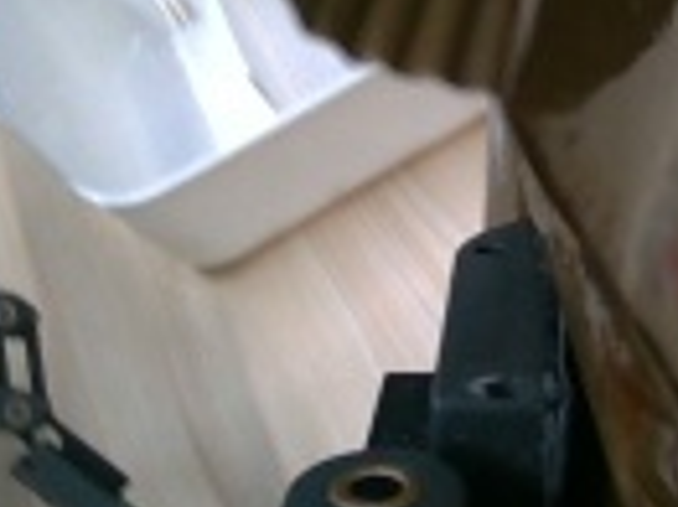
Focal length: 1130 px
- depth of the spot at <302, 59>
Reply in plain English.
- Roughly 40cm.
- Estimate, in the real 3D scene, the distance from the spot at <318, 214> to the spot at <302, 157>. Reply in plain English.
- It's about 3cm.
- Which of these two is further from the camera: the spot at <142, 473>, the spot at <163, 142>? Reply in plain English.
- My answer is the spot at <163, 142>.
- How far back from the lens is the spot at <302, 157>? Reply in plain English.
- Depth: 34cm.
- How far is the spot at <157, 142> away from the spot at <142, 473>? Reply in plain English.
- That's roughly 12cm.
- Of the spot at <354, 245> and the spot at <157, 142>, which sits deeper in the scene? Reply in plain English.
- The spot at <157, 142> is deeper.
